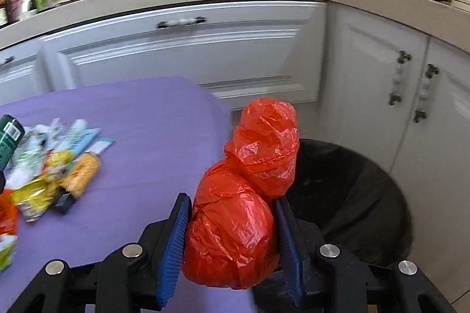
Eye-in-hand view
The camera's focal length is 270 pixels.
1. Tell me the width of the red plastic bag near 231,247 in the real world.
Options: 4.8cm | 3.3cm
3.3cm
